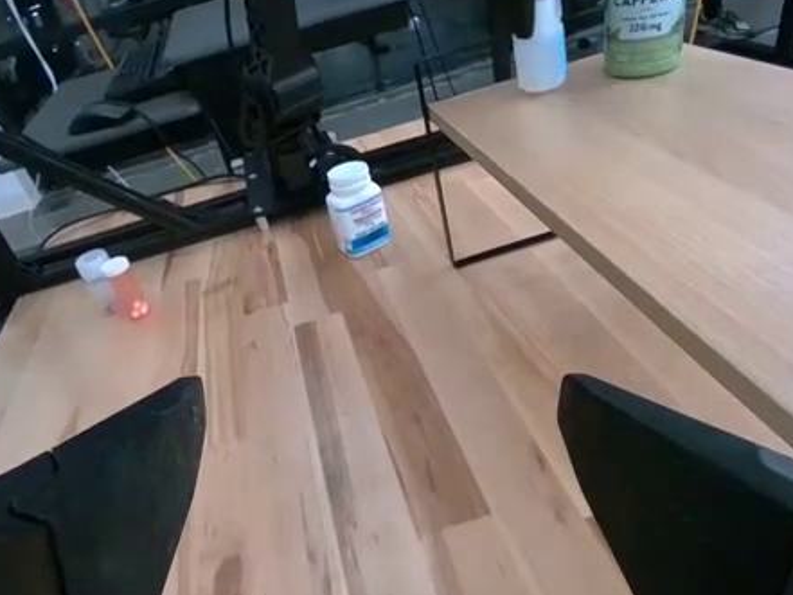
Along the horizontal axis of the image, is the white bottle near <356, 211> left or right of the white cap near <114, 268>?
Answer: right
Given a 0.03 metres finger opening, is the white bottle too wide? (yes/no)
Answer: yes
